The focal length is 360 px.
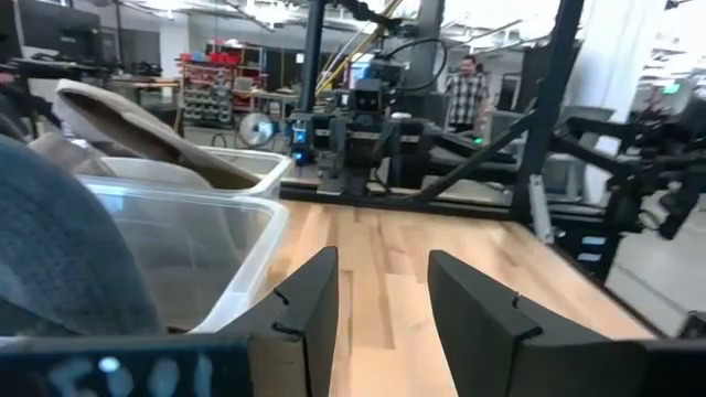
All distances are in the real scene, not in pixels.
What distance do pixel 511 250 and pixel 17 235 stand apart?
0.64 m

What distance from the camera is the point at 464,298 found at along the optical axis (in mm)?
80

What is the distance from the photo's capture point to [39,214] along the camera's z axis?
5.03 inches

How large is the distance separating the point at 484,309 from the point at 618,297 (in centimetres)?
56.6

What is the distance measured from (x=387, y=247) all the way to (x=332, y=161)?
0.26 metres

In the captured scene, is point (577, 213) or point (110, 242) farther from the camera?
point (577, 213)

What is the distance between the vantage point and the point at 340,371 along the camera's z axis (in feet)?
1.02

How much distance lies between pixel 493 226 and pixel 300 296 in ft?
2.40

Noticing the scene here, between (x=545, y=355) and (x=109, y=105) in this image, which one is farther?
(x=109, y=105)

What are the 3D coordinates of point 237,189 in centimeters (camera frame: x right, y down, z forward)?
(-13.9, -1.5, 42.0)

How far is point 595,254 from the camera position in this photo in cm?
83.4

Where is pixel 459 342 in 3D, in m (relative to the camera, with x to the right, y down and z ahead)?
(0.025, 0.033, 0.084)

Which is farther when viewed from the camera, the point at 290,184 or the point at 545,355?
the point at 290,184

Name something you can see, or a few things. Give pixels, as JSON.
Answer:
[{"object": "person", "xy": [469, 89]}]

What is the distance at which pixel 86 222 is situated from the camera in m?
0.14

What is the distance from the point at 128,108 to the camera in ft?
1.29

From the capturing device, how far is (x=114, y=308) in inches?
5.71

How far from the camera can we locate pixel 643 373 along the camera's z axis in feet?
0.13
